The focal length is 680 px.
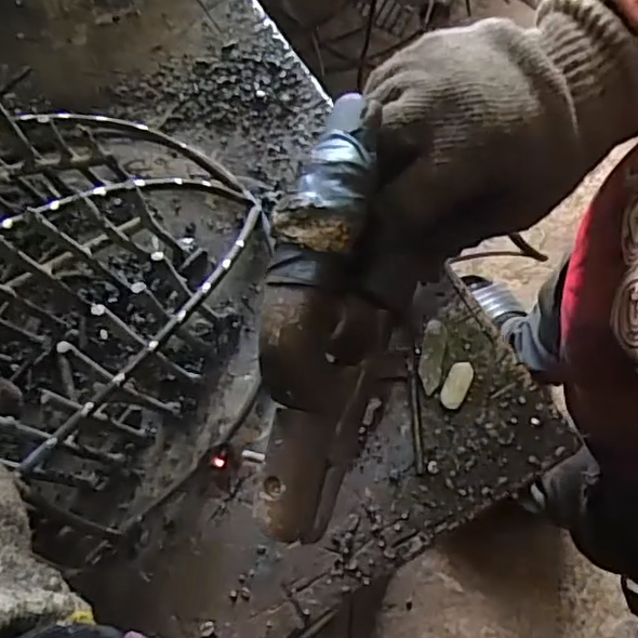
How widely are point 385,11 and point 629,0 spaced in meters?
1.28

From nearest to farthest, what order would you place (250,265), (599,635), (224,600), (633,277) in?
(633,277)
(224,600)
(250,265)
(599,635)

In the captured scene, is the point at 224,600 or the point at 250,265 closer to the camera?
the point at 224,600

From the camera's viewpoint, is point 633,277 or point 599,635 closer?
point 633,277

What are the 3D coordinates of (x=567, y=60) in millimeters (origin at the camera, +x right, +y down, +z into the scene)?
(108, -112, 293)

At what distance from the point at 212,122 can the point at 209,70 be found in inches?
1.44

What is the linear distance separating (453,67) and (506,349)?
0.458 feet

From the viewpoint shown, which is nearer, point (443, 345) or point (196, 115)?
point (443, 345)

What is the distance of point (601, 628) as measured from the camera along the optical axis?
1105mm

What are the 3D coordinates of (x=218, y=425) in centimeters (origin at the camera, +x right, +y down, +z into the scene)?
(-5.2, 5.5, 34.8)

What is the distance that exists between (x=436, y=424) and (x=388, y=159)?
13.3 cm

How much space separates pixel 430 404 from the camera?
13.38 inches

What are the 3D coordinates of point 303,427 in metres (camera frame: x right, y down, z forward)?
(-0.006, 0.044, 0.274)

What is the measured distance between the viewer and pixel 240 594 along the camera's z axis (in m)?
0.32

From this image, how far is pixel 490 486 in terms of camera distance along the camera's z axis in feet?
1.06

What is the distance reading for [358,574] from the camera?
0.32 metres

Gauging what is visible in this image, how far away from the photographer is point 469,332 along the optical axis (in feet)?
1.14

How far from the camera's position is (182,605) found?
1.056ft

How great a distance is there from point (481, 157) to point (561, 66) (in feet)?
0.19

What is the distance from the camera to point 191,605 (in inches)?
12.67

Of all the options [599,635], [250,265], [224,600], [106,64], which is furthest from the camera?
[599,635]

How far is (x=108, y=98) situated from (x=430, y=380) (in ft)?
0.86

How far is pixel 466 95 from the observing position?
281 mm
